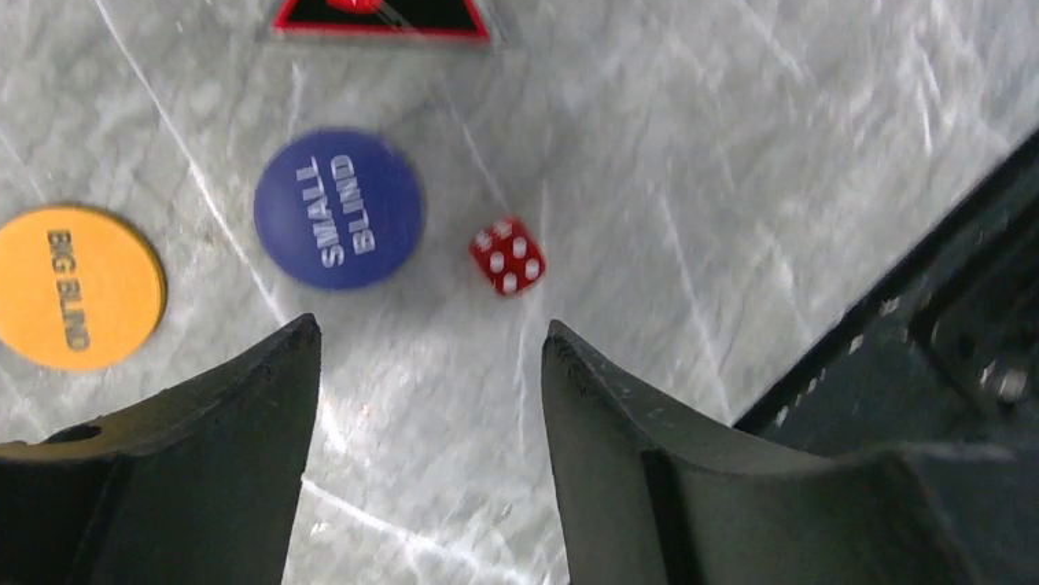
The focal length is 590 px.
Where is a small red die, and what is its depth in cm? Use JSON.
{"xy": [507, 254], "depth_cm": 17.8}
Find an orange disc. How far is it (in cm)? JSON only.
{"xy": [70, 282], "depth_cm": 16.5}
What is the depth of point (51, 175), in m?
0.160
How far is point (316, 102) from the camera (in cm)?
16.8
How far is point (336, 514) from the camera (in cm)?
19.9
